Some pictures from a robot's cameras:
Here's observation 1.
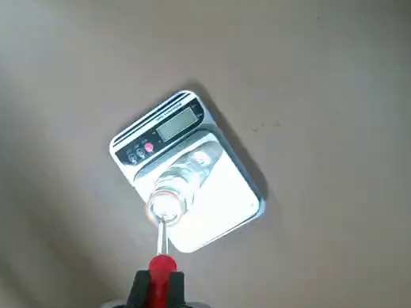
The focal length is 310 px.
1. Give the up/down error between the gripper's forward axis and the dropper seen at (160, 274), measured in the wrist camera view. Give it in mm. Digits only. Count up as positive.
8
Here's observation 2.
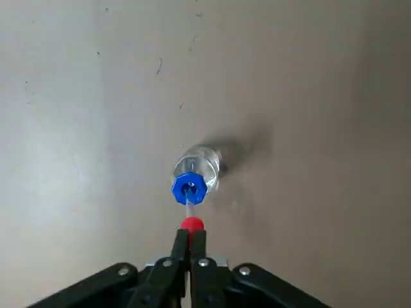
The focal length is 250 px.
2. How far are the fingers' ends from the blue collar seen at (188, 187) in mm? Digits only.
108
